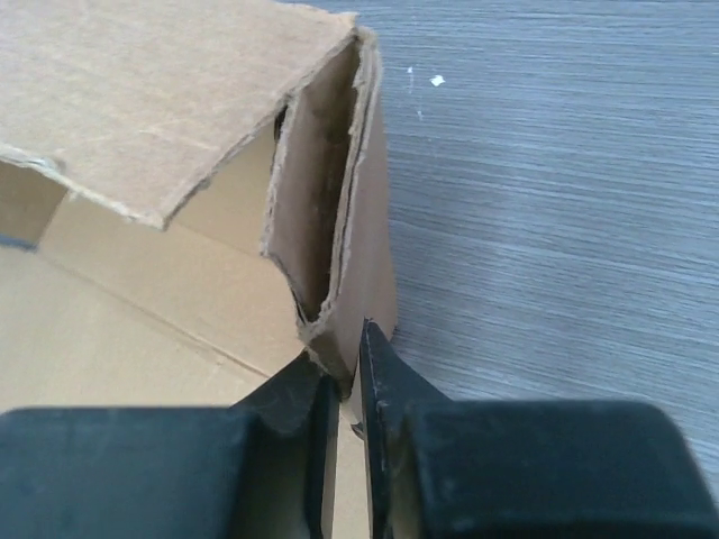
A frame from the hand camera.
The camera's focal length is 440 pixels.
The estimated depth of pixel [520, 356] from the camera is 22.6 cm.
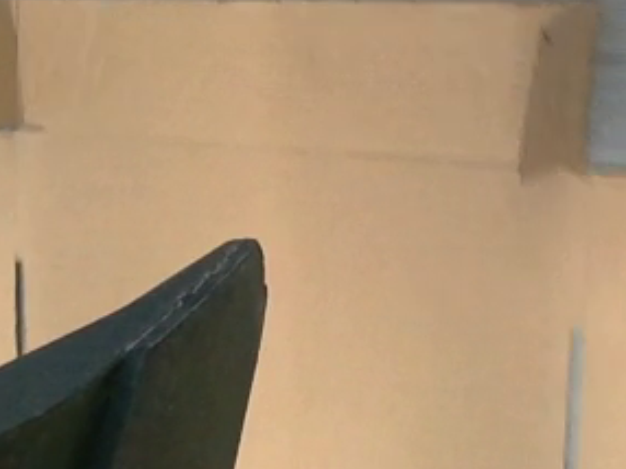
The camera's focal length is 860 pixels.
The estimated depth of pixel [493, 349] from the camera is 32.7 cm.
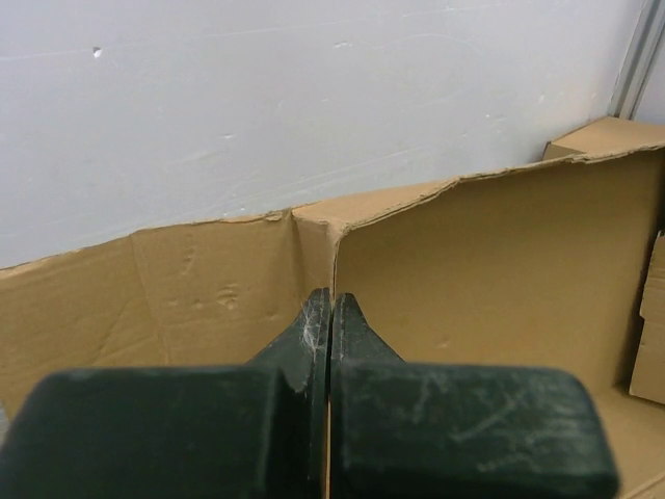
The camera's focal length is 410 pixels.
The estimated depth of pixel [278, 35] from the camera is 33.0 cm.
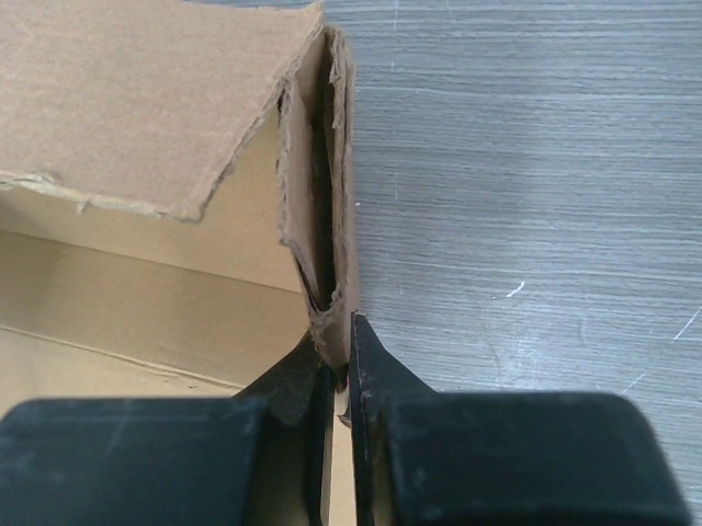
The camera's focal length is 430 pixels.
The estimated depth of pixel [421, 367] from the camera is 25.2 cm.
